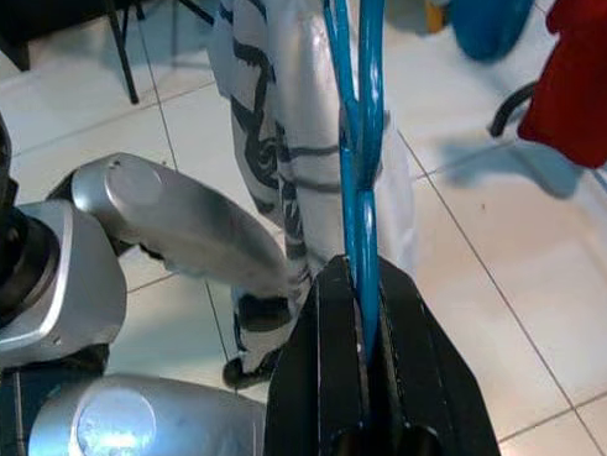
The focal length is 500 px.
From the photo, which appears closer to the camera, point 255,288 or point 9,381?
point 9,381

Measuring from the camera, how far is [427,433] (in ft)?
0.216

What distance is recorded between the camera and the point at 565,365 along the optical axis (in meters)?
0.858

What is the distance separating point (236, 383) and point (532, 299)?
0.564 m

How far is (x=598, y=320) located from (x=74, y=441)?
0.870 meters

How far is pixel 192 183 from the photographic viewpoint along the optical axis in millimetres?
488

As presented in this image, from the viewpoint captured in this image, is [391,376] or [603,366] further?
[603,366]

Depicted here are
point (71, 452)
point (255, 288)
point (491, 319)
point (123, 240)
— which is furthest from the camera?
point (491, 319)

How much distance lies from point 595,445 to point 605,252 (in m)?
0.341

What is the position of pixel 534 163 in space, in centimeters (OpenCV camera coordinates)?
(48.9, -13.7, 104.5)

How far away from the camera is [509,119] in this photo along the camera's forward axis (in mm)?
1120

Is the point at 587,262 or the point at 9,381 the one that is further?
the point at 587,262

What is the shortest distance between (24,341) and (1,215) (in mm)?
88

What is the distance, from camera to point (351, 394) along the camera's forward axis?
0.068 m

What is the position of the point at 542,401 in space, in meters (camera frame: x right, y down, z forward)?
(0.397, 0.287, 0.842)

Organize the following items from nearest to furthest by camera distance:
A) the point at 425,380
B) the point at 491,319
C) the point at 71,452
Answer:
the point at 425,380
the point at 71,452
the point at 491,319

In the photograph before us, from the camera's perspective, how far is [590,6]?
61.2cm

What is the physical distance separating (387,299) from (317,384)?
0.064ft

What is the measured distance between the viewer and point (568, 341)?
87.5 centimetres

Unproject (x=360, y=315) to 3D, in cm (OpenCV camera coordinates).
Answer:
(0.9, 1.4, 8.0)

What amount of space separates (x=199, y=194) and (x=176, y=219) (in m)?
0.043

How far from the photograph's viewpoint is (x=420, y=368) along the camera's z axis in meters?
0.072

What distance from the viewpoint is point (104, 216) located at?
16.74 inches
